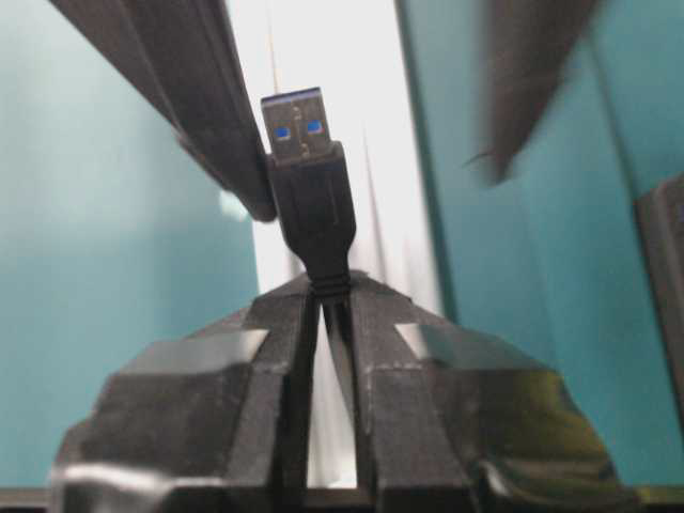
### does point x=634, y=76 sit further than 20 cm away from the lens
Yes.

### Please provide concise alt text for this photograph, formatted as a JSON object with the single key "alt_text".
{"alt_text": "A dark gripper holds a black USB cable with its metal connector pointing upward, in front of a teal and white background."}

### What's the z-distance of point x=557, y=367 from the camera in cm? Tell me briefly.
Looking through the camera, point x=557, y=367 is about 25.8 cm away.

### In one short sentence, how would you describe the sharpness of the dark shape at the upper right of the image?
The dark shape at the upper right appears noticeably blurred.

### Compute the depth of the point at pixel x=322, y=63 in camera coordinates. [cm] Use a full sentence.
The z-distance from the camera to the point at pixel x=322, y=63 is 26.8 cm.

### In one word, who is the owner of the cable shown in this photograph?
Indeterminable

